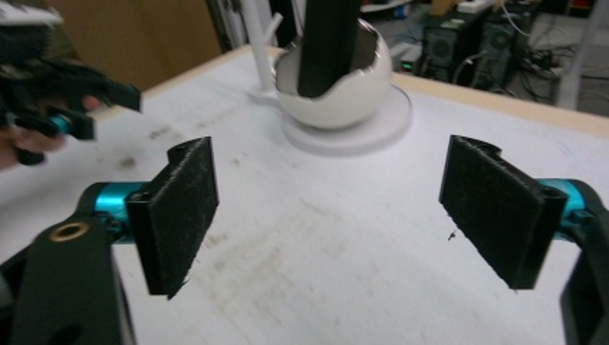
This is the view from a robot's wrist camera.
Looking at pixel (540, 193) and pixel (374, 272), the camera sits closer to pixel (540, 193).
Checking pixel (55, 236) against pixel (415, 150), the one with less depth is pixel (55, 236).
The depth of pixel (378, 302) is 0.223m.
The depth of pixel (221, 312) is 0.236m.
